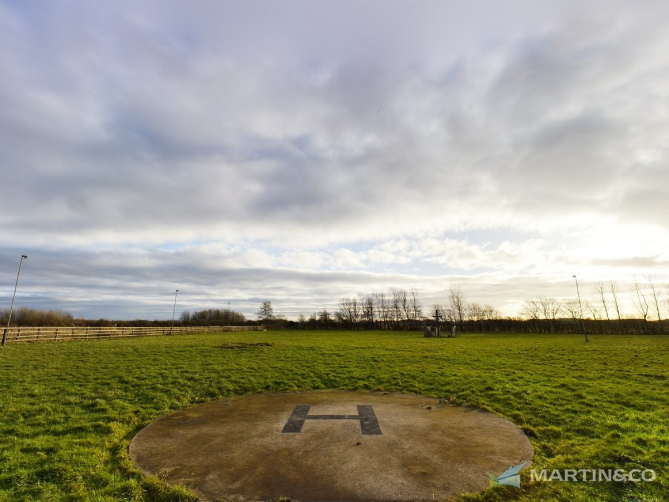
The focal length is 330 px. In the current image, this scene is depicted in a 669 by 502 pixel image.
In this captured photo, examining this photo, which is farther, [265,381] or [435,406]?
[265,381]

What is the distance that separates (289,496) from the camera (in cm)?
489

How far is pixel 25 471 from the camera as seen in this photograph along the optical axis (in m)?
5.36

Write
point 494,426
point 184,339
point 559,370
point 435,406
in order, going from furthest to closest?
1. point 184,339
2. point 559,370
3. point 435,406
4. point 494,426

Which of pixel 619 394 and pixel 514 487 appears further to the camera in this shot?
pixel 619 394

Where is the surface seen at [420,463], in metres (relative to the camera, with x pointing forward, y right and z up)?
(5.90, 1.52, -3.77)

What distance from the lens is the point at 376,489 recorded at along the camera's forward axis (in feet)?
16.6

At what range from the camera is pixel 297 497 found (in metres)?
4.85

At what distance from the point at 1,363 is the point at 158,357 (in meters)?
7.12

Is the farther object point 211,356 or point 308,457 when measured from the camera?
point 211,356

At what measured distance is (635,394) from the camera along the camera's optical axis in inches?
424

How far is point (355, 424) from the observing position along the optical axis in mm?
8031

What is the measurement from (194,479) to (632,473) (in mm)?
7040

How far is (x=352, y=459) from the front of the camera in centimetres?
606

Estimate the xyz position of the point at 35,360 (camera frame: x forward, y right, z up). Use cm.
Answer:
(1817, -1633, -598)

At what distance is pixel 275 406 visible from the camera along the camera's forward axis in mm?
9797

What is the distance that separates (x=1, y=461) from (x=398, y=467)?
22.7 feet

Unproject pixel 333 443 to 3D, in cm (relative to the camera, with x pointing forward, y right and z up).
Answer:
(684, -3, -395)

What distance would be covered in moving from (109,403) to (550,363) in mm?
20788

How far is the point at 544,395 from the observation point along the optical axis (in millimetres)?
10719

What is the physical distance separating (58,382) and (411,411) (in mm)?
12927

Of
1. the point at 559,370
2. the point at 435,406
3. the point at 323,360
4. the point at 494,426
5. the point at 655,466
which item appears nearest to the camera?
the point at 655,466

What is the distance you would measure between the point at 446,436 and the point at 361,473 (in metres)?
2.65
